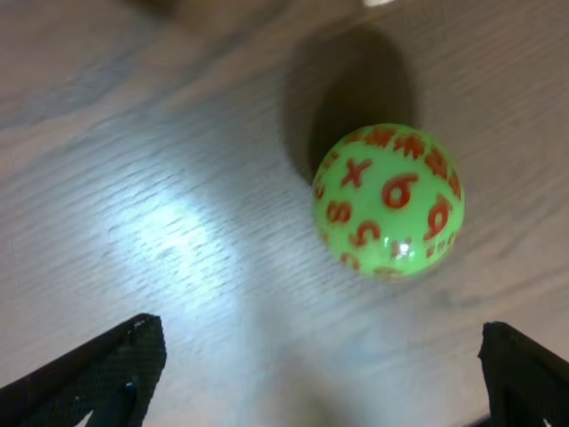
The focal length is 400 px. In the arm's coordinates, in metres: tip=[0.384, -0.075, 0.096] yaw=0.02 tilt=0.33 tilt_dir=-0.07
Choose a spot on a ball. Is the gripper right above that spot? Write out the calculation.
Ball: at (387, 187)
Going straight down, the gripper lands at: (244, 179)
Error right in the picture ≈ 0.043 m
Error up in the picture ≈ 0.014 m
Picture right, in the arm's axes = (cos(yaw), sin(yaw)) = (cos(0.02), sin(0.02)) = (1.000, 0.020)
Picture up, in the arm's axes = (-sin(yaw), cos(yaw)) = (-0.020, 1.000)
Move = error right × picture right + error up × picture up = 0.043 × (1.000, 0.020) + 0.014 × (-0.020, 1.000) = (0.043, 0.015) m
Target = tip + move = (0.384, -0.075) + (0.043, 0.015) = (0.427, -0.060) m
Length of the move = √(0.043² + 0.015²) = 0.046 m
Lined up (within 0.02 m)? 0.046 ≥ 0.02, so no
